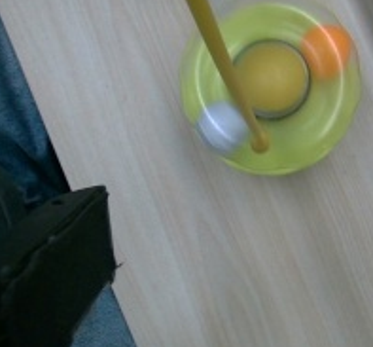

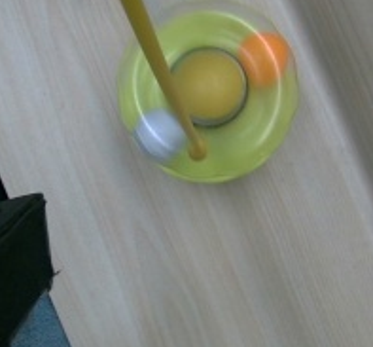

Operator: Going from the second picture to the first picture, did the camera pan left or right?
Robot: Left
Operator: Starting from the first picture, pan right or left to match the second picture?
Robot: Right
